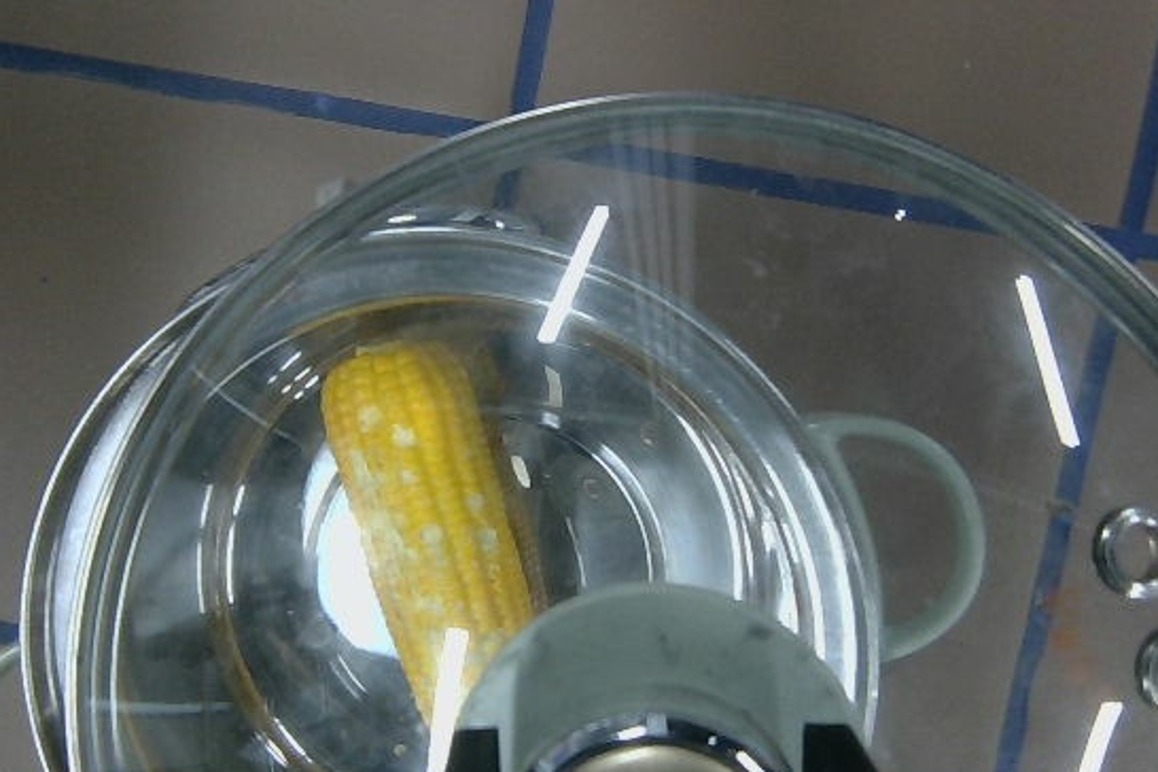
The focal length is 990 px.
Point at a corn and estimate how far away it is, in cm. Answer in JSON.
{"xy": [399, 408], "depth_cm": 30.0}
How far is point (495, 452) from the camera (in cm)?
31.4
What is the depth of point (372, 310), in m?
0.256
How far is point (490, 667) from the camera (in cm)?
16.3
